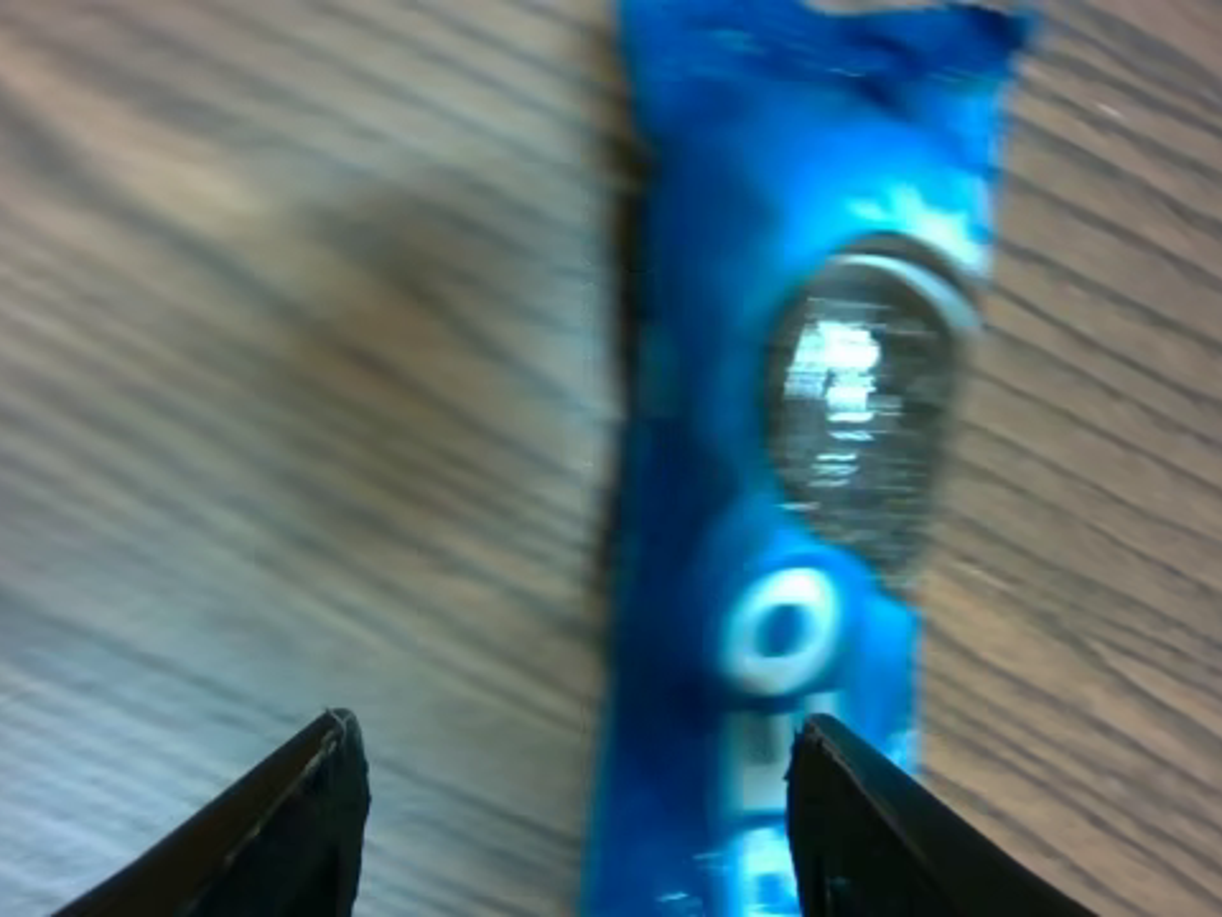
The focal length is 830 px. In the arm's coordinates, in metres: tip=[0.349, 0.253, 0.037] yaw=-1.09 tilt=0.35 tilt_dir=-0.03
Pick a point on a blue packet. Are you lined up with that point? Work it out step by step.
Blue packet: pixel (821, 118)
Going straight down, the gripper lands at: (527, 633)
Offset right in the picture ≈ 0.034 m
Offset up in the picture ≈ 0.077 m
Picture right, in the arm's axes = (cos(yaw), sin(yaw)) = (cos(-1.09), sin(-1.09)) = (0.462, -0.887)
Picture up, in the arm's axes = (-sin(yaw), cos(yaw)) = (0.887, 0.462)
Move = offset right * picture right + offset up * picture up = 0.034 * (0.462, -0.887) + 0.077 * (0.887, 0.462) = (0.084, 0.005) m
Goal = tip + move = (0.349, 0.253) + (0.084, 0.005) = (0.433, 0.258) m
Length of the move = sqrt(0.084^2 + 0.005^2) = 0.084 m
Lined up (within 0.02 m)? 0.084 >= 0.02, so no
